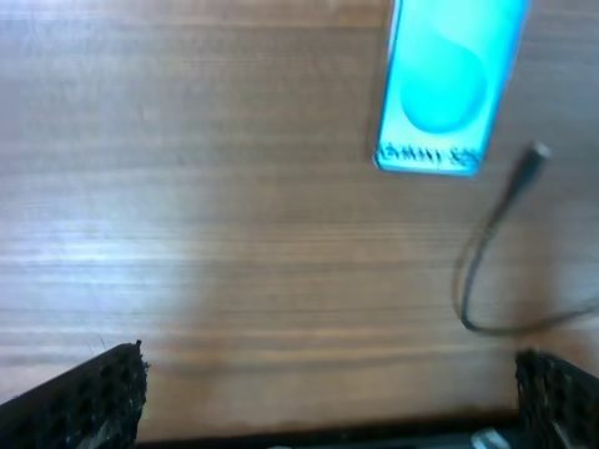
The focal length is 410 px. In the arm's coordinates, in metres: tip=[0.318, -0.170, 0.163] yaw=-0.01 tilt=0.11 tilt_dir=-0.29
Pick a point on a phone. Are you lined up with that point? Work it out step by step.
Phone: at (454, 36)
Going straight down, the gripper lands at: (310, 149)
Offset right in the picture ≈ 0.075 m
Offset up in the picture ≈ 0.065 m
Picture right, in the arm's axes = (cos(yaw), sin(yaw)) = (cos(-0.01), sin(-0.01)) = (1.000, -0.010)
Picture up, in the arm's axes = (-sin(yaw), cos(yaw)) = (0.010, 1.000)
Move = offset right × picture right + offset up × picture up = 0.075 × (1.000, -0.010) + 0.065 × (0.010, 1.000) = (0.076, 0.064) m
Goal = tip + move = (0.318, -0.170) + (0.076, 0.064) = (0.394, -0.106) m
Length of the move = √(0.076² + 0.064²) = 0.099 m
Lined up (within 0.02 m)? 0.099 ≥ 0.02, so no
